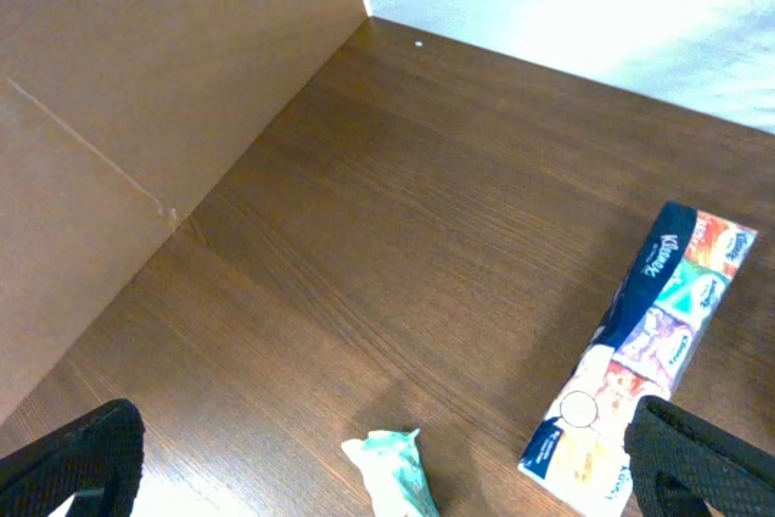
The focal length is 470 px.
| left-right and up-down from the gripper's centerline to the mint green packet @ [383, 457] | 1.5 centimetres to the left and 23.7 centimetres down |
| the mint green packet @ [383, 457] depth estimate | 37.6 centimetres |
